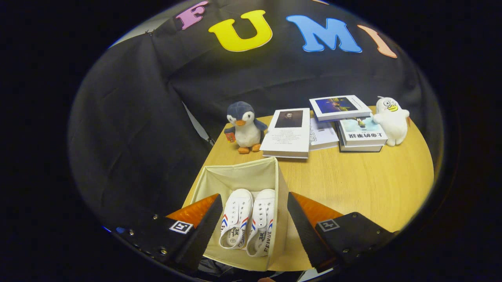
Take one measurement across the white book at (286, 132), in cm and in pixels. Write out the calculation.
Physical span ≈ 15.7 cm
Edges: (267, 132), (309, 133)
Span in the image = √((309 - 267)² + (133 - 132)²) = 42 px
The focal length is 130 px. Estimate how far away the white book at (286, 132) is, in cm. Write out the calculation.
Depth = focal length · physical span / span in the image = 130 · 15.7 / 42 = 48.6 cm
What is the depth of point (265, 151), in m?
0.438
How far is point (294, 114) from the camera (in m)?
0.532
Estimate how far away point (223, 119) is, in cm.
93.1
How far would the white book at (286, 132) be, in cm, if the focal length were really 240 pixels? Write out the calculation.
Depth = focal length · physical span / span in the image = 240 · 15.7 / 42 = 89.7 cm
